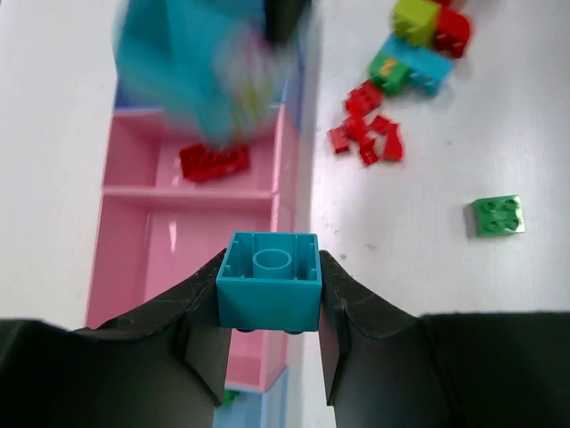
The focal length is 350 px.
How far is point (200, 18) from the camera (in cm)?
10.9
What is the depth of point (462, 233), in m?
0.31
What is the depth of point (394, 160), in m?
0.33
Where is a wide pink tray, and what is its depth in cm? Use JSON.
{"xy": [165, 223], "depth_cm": 37.0}
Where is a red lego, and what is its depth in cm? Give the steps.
Location: (451, 35)
Edges: (436, 26), (468, 39)
Size in pixels = √((468 - 436)² + (39 - 26)²) = 35 px
Real size ≈ 2.9 cm
Depth = focal length × real size / size in pixels = 350 × 2.9 / 35 = 29.0 cm
